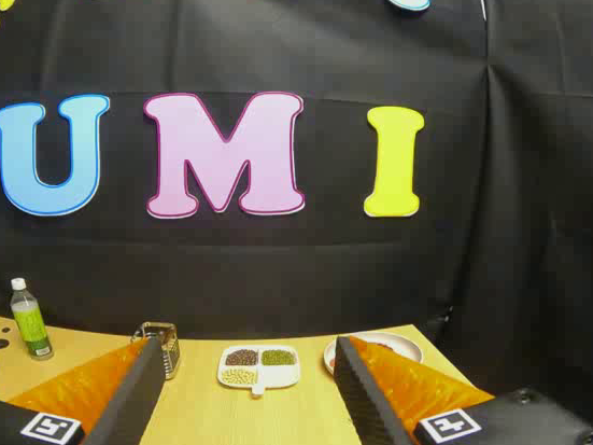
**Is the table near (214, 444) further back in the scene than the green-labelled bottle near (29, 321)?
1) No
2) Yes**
1

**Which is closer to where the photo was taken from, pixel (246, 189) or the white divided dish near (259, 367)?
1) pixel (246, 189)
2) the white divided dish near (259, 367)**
2

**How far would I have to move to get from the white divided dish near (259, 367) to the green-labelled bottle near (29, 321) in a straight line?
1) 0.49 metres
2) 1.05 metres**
1

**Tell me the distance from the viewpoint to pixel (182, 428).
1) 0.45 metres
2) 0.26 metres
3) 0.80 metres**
1

